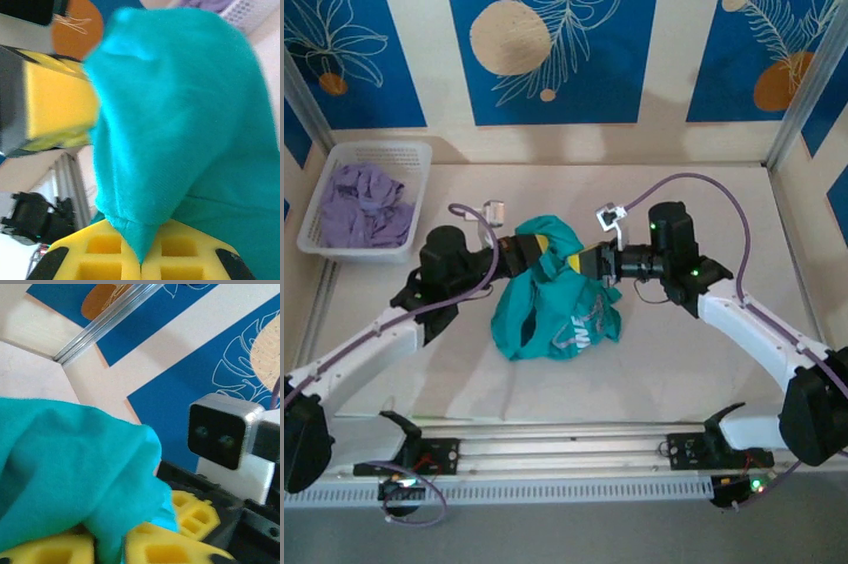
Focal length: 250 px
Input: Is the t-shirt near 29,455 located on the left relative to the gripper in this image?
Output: yes
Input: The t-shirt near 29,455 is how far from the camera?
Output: about 72 millimeters
